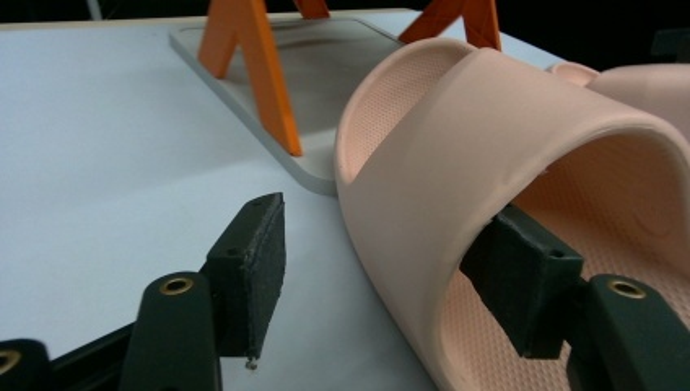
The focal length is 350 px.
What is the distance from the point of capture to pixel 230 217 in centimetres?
18.0

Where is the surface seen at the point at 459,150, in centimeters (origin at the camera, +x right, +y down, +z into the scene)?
(3.0, -1.1, 8.9)

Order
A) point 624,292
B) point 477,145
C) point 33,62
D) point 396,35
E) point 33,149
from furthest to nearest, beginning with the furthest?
point 396,35
point 33,62
point 33,149
point 477,145
point 624,292

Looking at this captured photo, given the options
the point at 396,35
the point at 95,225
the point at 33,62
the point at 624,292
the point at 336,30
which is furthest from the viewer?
the point at 396,35

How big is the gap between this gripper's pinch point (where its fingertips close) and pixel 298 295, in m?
0.06

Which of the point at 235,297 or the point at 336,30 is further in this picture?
the point at 336,30

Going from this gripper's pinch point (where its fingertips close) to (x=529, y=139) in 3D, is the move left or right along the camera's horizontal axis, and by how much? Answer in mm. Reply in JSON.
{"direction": "right", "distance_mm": 32}

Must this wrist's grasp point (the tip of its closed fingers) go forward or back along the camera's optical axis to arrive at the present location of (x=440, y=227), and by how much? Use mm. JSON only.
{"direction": "back", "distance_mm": 28}

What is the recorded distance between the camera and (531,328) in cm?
7.3

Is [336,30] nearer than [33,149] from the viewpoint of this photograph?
No

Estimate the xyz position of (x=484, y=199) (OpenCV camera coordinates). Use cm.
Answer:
(3.2, 0.1, 8.0)

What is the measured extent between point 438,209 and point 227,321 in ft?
0.18

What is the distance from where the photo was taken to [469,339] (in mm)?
123

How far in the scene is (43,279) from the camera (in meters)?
0.14

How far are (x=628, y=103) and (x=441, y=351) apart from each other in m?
0.30

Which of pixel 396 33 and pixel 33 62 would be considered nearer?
pixel 33 62

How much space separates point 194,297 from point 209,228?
0.12 meters

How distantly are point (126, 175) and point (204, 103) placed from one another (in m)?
0.09

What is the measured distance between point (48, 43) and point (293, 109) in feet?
0.72

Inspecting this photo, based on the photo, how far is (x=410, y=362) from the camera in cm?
13.9

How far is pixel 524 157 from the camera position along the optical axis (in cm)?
7.9

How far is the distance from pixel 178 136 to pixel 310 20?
0.26 metres

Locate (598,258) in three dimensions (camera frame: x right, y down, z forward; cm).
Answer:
(10.2, 2.5, 13.9)

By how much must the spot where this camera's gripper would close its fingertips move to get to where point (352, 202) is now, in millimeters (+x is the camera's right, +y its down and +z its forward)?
(-7, -3, 32)

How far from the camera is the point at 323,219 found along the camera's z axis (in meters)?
0.19

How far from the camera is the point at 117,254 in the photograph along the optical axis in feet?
0.50

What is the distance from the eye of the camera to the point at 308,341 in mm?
138
